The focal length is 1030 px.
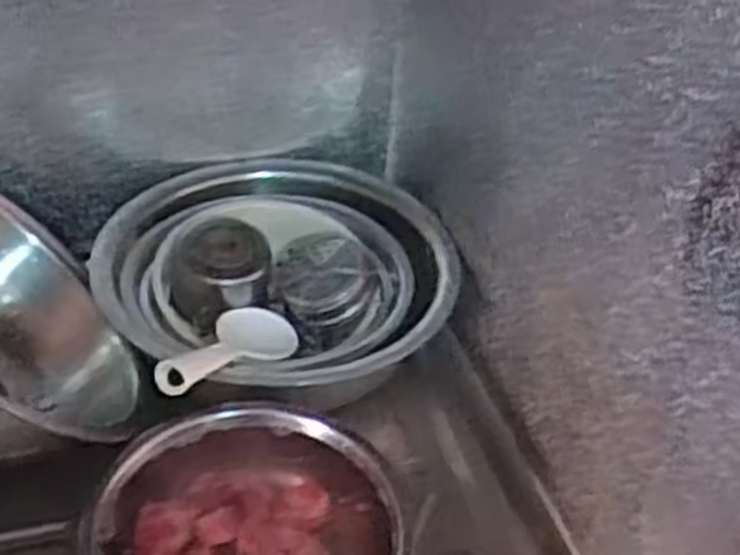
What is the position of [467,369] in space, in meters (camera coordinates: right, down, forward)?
(0.098, 0.093, 1.045)

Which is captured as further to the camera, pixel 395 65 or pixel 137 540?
pixel 395 65

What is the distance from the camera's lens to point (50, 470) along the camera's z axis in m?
0.908

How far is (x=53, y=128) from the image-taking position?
3.385ft

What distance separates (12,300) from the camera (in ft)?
3.100

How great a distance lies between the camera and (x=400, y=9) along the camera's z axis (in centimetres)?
108.3

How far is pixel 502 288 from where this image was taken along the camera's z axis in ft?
3.037

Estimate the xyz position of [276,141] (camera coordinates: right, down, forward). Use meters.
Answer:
(-0.103, -0.151, 1.143)

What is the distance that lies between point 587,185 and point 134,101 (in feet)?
1.670

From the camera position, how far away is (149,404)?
2.823 feet

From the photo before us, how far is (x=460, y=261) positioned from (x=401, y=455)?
207 mm

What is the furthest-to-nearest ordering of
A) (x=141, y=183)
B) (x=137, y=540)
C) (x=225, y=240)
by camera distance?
1. (x=141, y=183)
2. (x=225, y=240)
3. (x=137, y=540)

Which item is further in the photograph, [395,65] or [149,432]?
[395,65]

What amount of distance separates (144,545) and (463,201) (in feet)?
1.447

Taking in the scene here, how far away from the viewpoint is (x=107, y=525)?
76.6 centimetres

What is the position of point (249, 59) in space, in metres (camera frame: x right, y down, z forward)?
(-0.124, -0.226, 1.063)

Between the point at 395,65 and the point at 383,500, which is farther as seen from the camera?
the point at 395,65

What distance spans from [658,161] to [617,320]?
0.425 ft

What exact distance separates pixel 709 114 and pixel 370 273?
1.543 feet

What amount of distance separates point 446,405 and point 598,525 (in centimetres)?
25.4

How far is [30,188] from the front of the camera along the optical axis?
105.7 cm

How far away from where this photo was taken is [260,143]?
1129 mm

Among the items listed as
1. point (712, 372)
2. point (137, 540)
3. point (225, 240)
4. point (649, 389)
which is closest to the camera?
point (712, 372)
